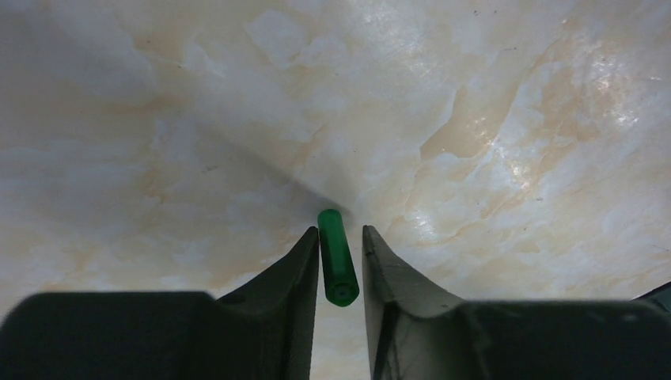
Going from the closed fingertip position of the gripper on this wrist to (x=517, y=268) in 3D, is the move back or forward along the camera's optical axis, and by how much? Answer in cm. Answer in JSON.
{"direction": "forward", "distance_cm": 5.8}

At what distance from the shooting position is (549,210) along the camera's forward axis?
177mm

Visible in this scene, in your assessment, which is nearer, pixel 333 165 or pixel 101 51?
pixel 101 51

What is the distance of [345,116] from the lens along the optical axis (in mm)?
123

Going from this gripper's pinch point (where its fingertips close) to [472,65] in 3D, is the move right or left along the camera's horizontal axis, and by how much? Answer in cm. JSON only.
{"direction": "right", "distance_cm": 4.6}

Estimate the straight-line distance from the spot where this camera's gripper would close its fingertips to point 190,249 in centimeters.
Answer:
6.9

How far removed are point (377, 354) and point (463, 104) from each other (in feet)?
0.302

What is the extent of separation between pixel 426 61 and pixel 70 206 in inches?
5.59

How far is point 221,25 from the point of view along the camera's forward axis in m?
0.098

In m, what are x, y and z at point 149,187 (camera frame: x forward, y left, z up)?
(0.129, 0.073, 0.001)

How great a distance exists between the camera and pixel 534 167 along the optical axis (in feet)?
0.507

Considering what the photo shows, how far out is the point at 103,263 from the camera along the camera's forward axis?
151mm

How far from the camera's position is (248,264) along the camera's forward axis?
0.166m

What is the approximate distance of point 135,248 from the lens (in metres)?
0.148

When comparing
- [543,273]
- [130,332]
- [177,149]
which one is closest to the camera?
[130,332]

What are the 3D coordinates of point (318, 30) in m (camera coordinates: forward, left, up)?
(0.103, 0.007, 0.048)

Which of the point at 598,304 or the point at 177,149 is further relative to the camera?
the point at 177,149

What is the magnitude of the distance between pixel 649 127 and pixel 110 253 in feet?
0.800

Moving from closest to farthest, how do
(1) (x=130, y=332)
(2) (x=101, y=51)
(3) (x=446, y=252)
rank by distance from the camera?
(1) (x=130, y=332) < (2) (x=101, y=51) < (3) (x=446, y=252)

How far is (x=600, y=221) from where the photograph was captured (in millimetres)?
189

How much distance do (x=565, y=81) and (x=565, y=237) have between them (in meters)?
0.104

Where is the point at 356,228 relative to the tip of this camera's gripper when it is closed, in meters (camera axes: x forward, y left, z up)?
(0.013, -0.007, 0.001)

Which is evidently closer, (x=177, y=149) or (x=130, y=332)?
(x=130, y=332)

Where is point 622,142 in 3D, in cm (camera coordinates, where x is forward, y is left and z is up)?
(15.3, -12.7, 2.2)

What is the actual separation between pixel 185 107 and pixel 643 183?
21.7cm

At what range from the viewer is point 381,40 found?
0.108 m
